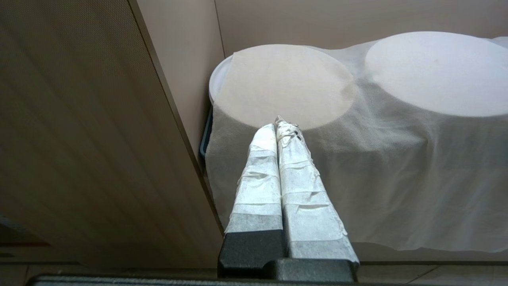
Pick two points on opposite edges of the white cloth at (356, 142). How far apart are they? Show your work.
Physical size ≈ 39.1 cm
Endpoints: (356, 45), (356, 242)
Size in pixels = 242 − 45 = 197 px
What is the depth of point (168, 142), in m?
0.326
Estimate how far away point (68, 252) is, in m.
0.625
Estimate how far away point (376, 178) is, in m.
0.383
